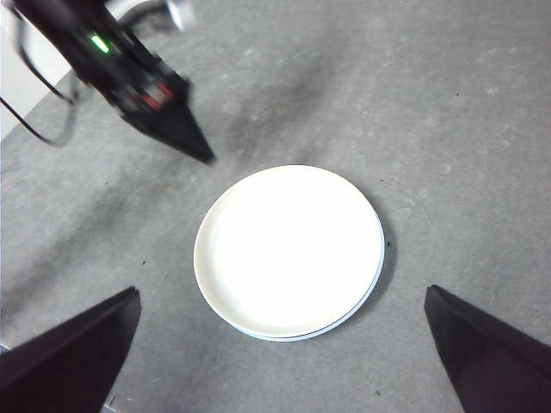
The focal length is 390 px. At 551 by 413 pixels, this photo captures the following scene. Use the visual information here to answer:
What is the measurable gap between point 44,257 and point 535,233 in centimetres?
60.2

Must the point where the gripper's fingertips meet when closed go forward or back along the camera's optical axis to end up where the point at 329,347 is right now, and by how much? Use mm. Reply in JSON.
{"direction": "forward", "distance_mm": 248}

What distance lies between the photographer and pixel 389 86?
0.555m

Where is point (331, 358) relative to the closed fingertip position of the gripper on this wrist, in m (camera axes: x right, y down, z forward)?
(0.045, 0.114, 0.241)

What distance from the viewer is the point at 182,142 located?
355 mm

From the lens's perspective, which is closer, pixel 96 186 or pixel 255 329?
pixel 255 329

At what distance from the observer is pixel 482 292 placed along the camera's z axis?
0.363m

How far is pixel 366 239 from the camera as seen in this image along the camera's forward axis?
410 millimetres

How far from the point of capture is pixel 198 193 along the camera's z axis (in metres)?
0.534

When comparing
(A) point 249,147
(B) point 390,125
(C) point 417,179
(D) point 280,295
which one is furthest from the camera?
(A) point 249,147

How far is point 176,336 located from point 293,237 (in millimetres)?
166

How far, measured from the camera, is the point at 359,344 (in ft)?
1.199

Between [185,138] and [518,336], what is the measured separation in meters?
0.315

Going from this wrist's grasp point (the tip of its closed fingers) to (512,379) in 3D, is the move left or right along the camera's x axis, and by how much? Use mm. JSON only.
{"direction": "right", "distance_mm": 48}

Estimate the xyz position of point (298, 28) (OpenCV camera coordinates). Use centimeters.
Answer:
(2.9, -31.9, 70.4)

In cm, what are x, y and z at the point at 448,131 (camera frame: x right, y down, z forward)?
(20.6, -9.2, 48.1)

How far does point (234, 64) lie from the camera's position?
694 millimetres

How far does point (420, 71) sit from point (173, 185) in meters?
0.387

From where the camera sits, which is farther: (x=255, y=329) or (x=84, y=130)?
(x=84, y=130)

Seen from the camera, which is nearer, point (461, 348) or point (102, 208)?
point (461, 348)

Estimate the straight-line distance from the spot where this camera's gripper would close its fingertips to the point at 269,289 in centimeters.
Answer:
30.0

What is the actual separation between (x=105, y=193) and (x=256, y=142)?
241mm

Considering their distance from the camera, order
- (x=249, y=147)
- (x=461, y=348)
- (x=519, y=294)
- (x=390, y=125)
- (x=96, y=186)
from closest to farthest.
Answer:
(x=461, y=348) < (x=519, y=294) < (x=390, y=125) < (x=249, y=147) < (x=96, y=186)

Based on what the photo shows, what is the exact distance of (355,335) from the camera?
1.218ft

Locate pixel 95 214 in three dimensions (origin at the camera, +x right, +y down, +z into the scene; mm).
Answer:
(-270, 13, 563)

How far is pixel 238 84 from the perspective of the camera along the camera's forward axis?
65.6 centimetres

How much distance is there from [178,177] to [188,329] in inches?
9.01
